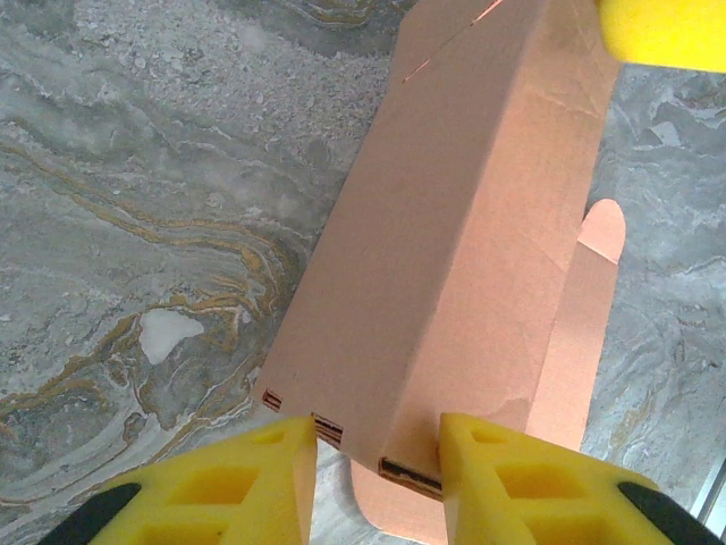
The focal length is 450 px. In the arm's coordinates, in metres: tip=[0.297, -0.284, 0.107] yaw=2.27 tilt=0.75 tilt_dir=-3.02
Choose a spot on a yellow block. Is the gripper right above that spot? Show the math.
Yellow block: pixel (664, 33)
Where the gripper would land: (374, 440)
Offset right in the image: about 0.054 m
Offset up in the image: about 0.087 m
Image right, in the arm's axes = (cos(yaw), sin(yaw)) = (cos(2.27), sin(2.27)) = (-0.644, 0.765)
Image up, in the arm's axes = (-sin(yaw), cos(yaw)) = (-0.765, -0.644)
Move = offset right * image right + offset up * image up = 0.054 * (-0.644, 0.765) + 0.087 * (-0.765, -0.644) = (-0.101, -0.015) m
Goal = tip + move = (0.297, -0.284) + (-0.101, -0.015) = (0.196, -0.299) m
Distance to move = sqrt((-0.101)^2 + (-0.015)^2) = 0.102 m
Lined up (within 0.02 m)? 0.102 >= 0.02, so no
